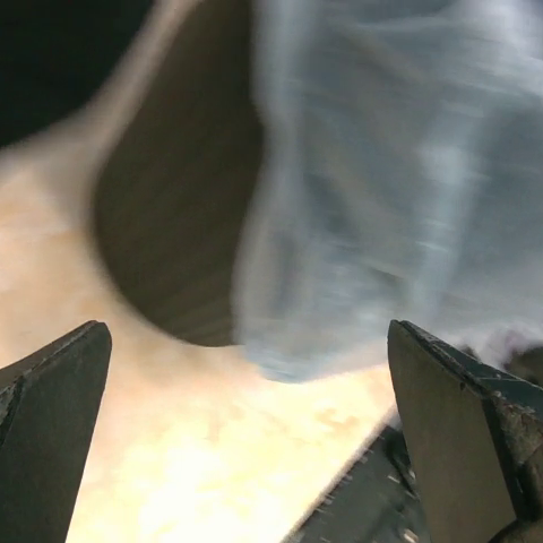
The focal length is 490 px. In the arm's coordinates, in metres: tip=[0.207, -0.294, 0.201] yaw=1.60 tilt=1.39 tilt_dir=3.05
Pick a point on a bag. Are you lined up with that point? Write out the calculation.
Bag: pixel (462, 170)
Where the gripper would land if it went straight down: (63, 424)
Error right in the picture ≈ 0.028 m
Error up in the picture ≈ 0.036 m
Picture right, in the arm's axes = (cos(yaw), sin(yaw)) = (cos(1.60), sin(1.60)) = (-0.029, 1.000)
Picture up, in the arm's axes = (-sin(yaw), cos(yaw)) = (-1.000, -0.029)
Move = error right * picture right + error up * picture up = 0.028 * (-0.029, 1.000) + 0.036 * (-1.000, -0.029) = (-0.037, 0.027) m
Target = tip + move = (0.207, -0.294) + (-0.037, 0.027) = (0.170, -0.267) m
Distance to move = sqrt((-0.037)^2 + 0.027^2) = 0.046 m
Lined up (within 0.02 m)? 0.046 >= 0.02, so no
